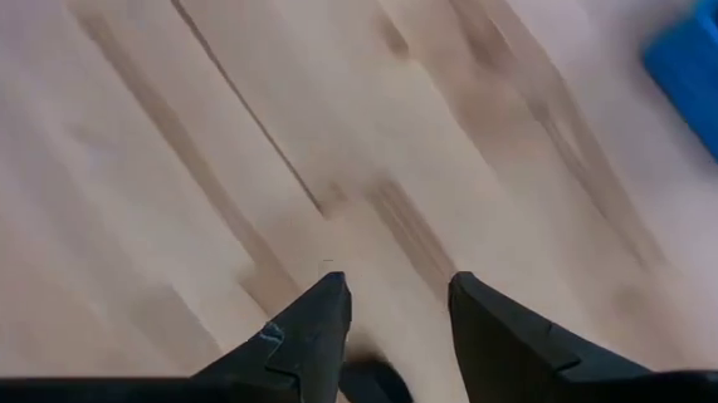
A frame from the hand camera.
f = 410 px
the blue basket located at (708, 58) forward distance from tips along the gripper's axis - 9.1 centimeters
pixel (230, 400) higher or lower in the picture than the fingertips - lower
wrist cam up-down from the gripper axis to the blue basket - up 6.0 centimeters
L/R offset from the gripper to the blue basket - right 13.5 centimeters
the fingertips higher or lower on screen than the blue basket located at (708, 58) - lower
